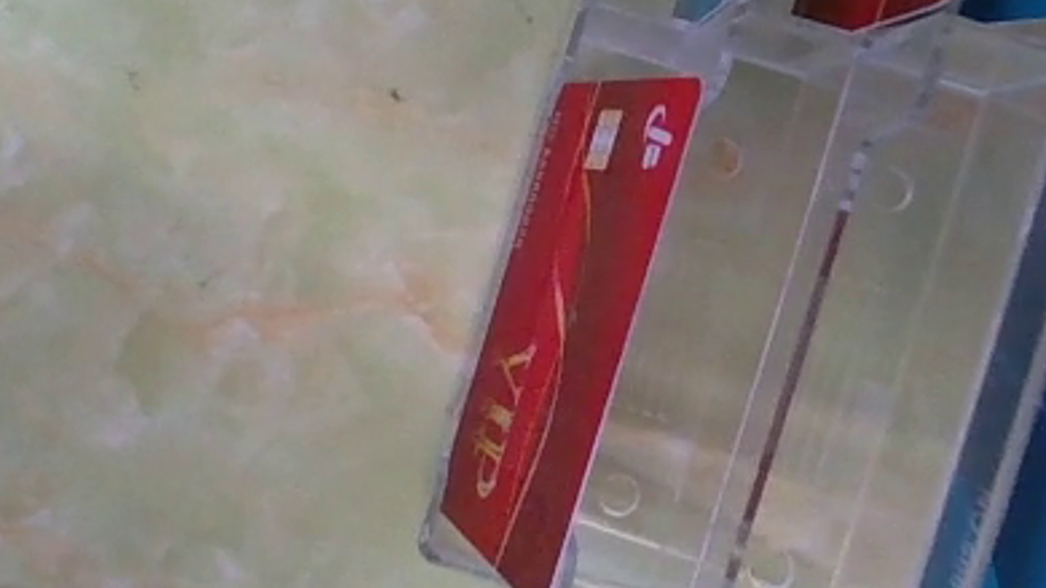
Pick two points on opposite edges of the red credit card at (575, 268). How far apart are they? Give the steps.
Actual size ≈ 8.5 cm
Opposite edges: (488, 557), (632, 82)
Size in the image = √((632 - 488)² + (557 - 82)²) = 496 px
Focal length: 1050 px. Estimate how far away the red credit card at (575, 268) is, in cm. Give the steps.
Distance from the camera = focal length · actual size / size in the image = 1050 · 8.5 / 496 = 18.0 cm
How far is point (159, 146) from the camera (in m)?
0.209
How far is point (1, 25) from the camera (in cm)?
20.8
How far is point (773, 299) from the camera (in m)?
0.207
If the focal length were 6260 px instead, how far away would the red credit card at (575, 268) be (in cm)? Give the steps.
Distance from the camera = focal length · actual size / size in the image = 6260 · 8.5 / 496 = 107.3 cm
